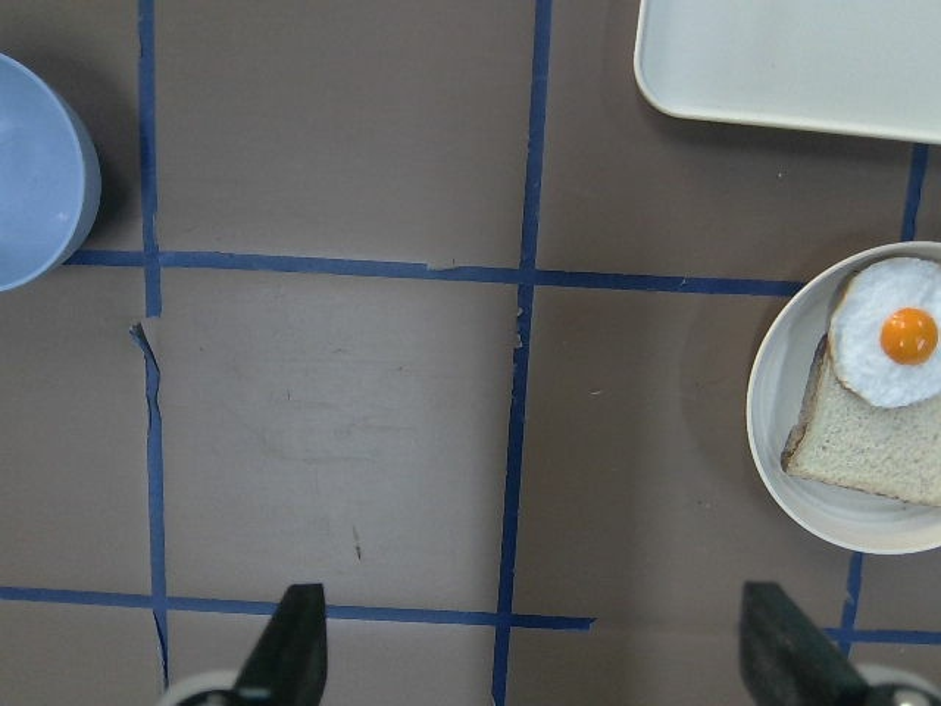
Viewing the camera frame correctly, on which side of the gripper is the fried egg near (887, 316), right or left? -> Right
If the goal is to get the blue bowl near (50, 177) farther from the photo's vertical midline, should I tap its right or left side? -> Right
Starting from the centre of the picture, which direction leads away from the fried egg near (887, 316), left or right? -> Left
Cropping away the half of the image with the part of the blue bowl near (50, 177), which half would be kept, left or right? -> Right
